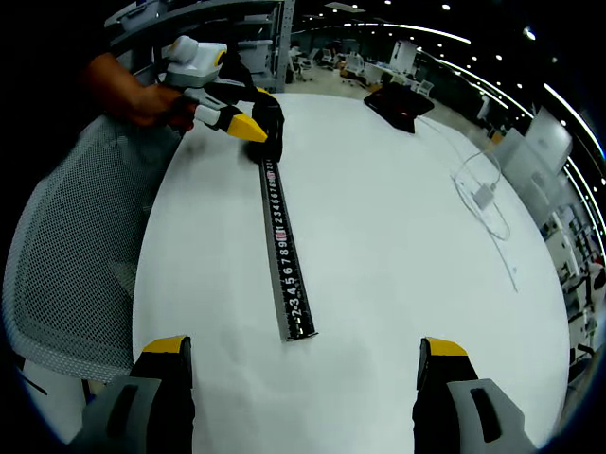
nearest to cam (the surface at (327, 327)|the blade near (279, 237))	surface at (327, 327)
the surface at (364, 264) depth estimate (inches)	8.1
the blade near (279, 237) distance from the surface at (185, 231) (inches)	4.6
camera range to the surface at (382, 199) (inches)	10.3
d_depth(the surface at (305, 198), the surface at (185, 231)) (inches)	1.6
